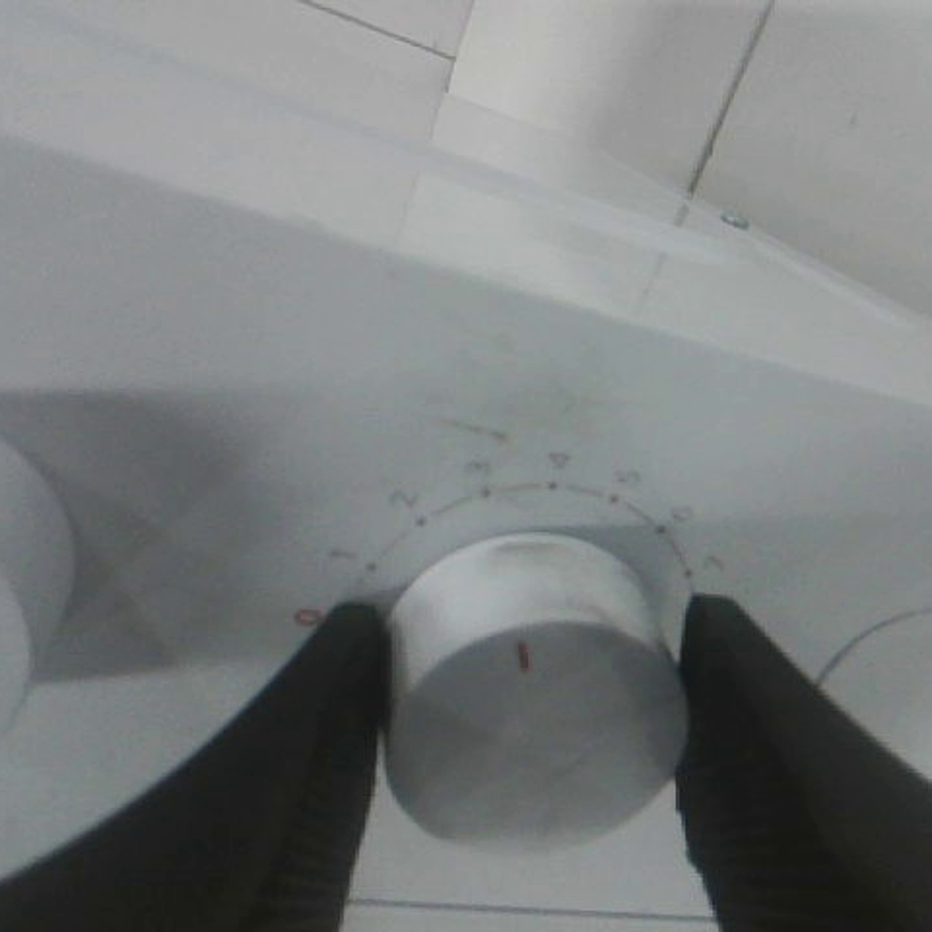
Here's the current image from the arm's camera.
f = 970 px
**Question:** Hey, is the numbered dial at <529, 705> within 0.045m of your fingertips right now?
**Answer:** Yes.

